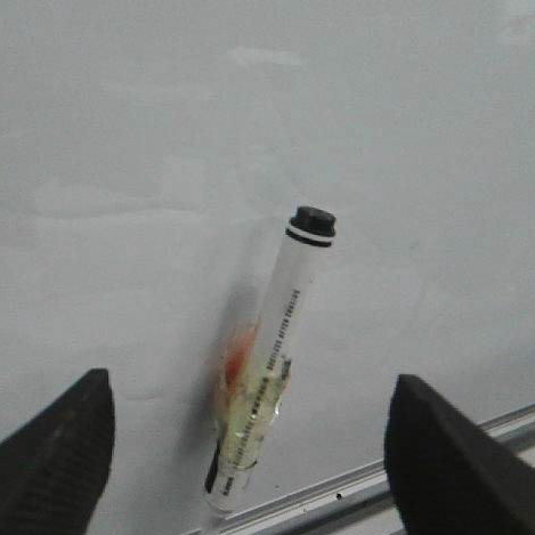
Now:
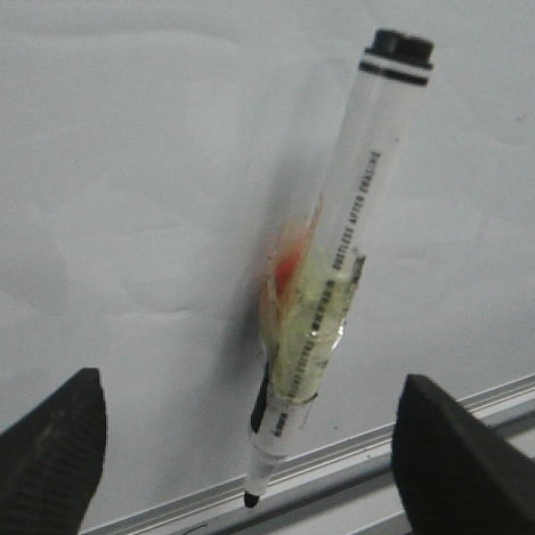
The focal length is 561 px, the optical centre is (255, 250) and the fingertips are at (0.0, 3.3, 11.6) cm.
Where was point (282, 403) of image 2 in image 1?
[229, 469]
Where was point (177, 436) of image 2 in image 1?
[146, 497]
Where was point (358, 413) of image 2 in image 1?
[295, 474]
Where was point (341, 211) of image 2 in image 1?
[273, 329]
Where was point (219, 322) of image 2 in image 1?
[182, 405]
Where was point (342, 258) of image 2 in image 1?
[274, 362]
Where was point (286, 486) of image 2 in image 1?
out of view
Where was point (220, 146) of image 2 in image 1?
[186, 281]
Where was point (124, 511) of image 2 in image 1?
out of view
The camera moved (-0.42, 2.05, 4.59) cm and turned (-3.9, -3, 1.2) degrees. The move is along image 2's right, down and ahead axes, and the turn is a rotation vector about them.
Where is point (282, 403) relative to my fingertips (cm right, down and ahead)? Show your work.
Match in image 1: (229, 469)
Lens distortion: small
Corrected for the turn = (229, 469) rotated by (3.9, 3, -1.2) degrees = (263, 426)
Shift in y = 426 - 403 = 23 px
Pixels from centre = 426 - 250 = 176 px
Depth = (focal length · move down - pixels from centre · move ahead) / shift = (561 · 2.05 - 176 · 4.59) / 23 = (1150.05 - 807.84) / 23 = 342.21 / 23 = 14.9 cm
Right of the camera = (x - centre x) · depth / focal length = (282 - 255) · 14.9 / 561 = 0.7 cm
Down from the camera = (y - centre y) · depth / focal length = (403 - 250) · 14.9 / 561 = 4.1 cm
From the fingertips = (right, down, depth) - fingertips = (0.7, 4.1, 14.9) - (0.0, 3.3, 11.6) = (0.7, 0.8, 3.3) cm
Is that point where the fingertips would close? no
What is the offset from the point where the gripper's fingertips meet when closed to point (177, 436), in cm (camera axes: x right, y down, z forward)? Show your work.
Match in image 1: (146, 497)
Lens distortion: small, but there's too little parallax to triangulate reliably
Estimated depth ≈ 15.6 cm
Right of the camera = (x - centre x) · depth / focal length = (177 - 255) · 15.6 / 561 = -2.2 cm
Down from the camera = (y - centre y) · depth / focal length = (436 - 250) · 15.6 / 561 = 5.2 cm
From the fingertips = (right, down, depth) - fingertips = (-2.2, 5.2, 15.6) - (0.0, 3.3, 11.6) = (-2.2, 1.9, 4.0) cm
Is that point where the fingertips would close? no
